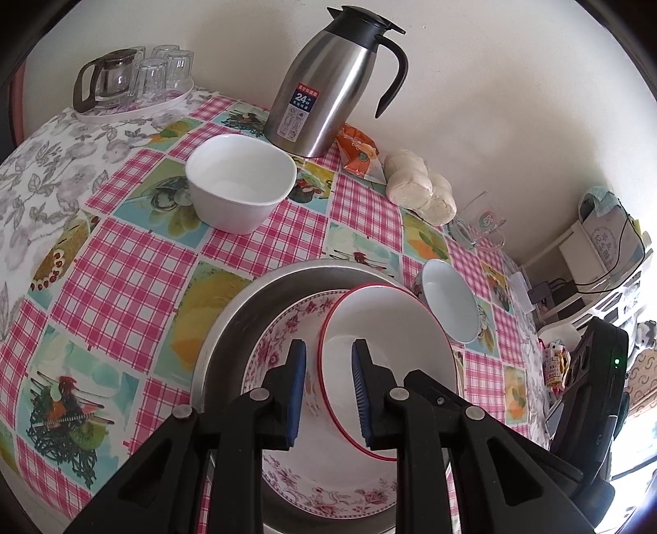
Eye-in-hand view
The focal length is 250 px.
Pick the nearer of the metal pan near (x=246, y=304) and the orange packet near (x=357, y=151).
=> the metal pan
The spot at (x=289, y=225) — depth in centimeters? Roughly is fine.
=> ~29 cm
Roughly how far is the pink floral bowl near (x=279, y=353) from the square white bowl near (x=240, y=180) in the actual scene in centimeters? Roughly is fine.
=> ~22 cm
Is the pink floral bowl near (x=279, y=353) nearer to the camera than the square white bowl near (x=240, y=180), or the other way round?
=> the pink floral bowl
